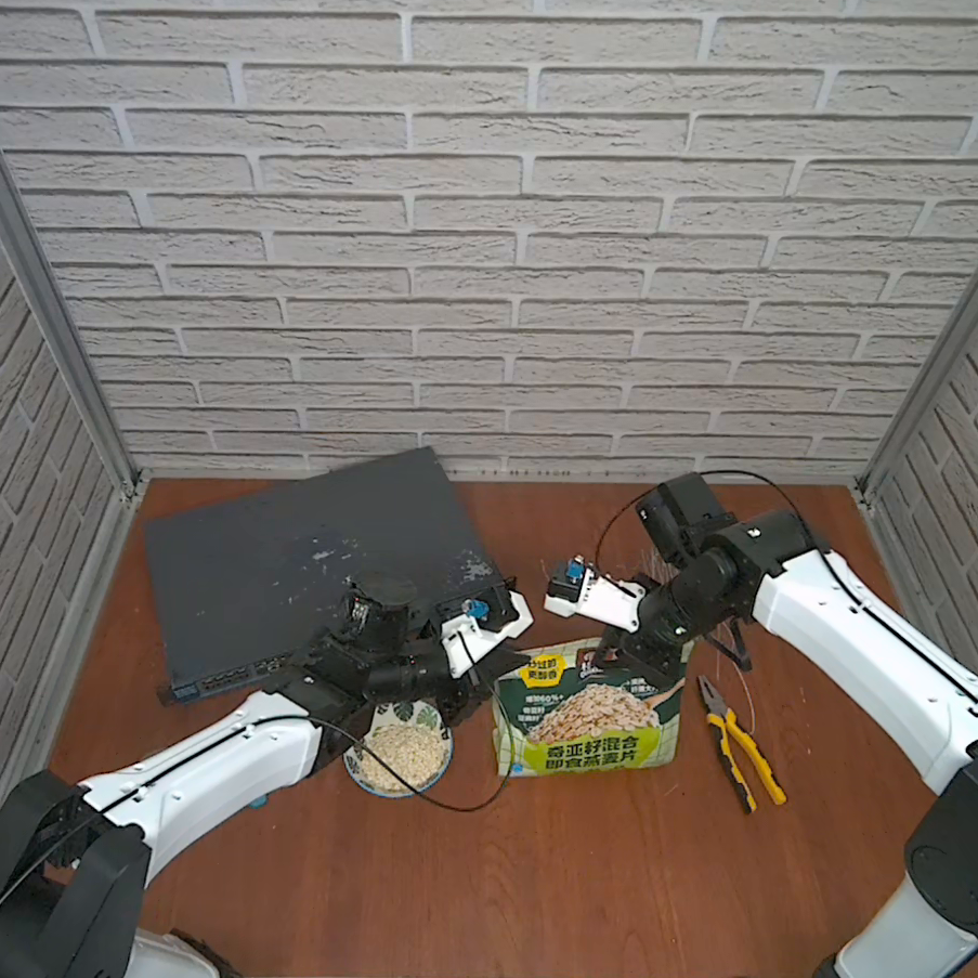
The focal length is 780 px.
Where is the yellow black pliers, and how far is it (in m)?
(725, 724), 0.954 m
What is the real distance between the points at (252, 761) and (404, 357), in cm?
70.1
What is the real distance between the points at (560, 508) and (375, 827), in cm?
55.5
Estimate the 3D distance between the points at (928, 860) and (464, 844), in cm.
49.4
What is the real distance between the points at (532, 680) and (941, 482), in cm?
70.5
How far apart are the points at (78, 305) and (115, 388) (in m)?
0.138
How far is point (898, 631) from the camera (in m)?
0.525
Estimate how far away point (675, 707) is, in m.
0.858
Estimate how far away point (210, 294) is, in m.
1.028
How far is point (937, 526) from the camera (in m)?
1.113
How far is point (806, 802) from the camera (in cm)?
91.1
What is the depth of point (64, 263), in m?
0.995
